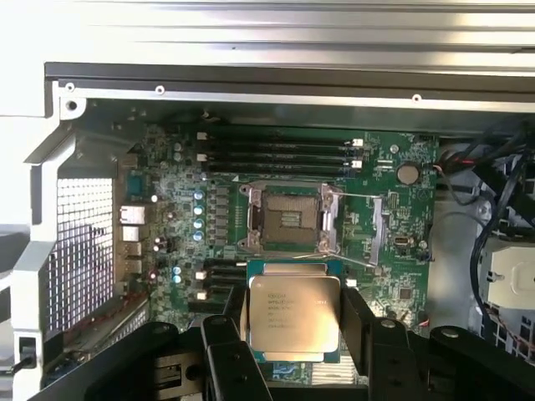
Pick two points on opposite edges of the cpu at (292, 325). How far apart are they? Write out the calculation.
True size ~ 4.2 cm
Endpoints: (292, 361), (293, 262)
Apparent size = sqrt((293 - 292)**2 + (361 - 262)**2) = 99 px
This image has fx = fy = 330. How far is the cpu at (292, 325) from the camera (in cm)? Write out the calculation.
Distance = focal length * true size / apparent size = 330 * 4.2 / 99 = 14.0 cm
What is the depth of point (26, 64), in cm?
17.9
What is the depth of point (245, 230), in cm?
33.7
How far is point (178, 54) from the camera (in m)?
0.180
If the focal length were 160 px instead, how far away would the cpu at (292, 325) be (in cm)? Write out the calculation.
Distance = focal length * true size / apparent size = 160 * 4.2 / 99 = 6.8 cm
